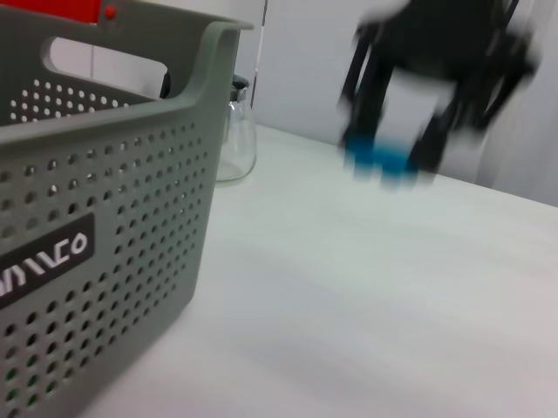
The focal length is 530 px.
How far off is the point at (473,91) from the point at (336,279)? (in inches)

8.2 in

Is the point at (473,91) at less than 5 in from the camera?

no

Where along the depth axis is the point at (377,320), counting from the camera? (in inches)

15.6 in

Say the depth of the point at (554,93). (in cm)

79.1 cm

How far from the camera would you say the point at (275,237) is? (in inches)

19.7 in

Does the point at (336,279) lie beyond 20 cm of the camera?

yes

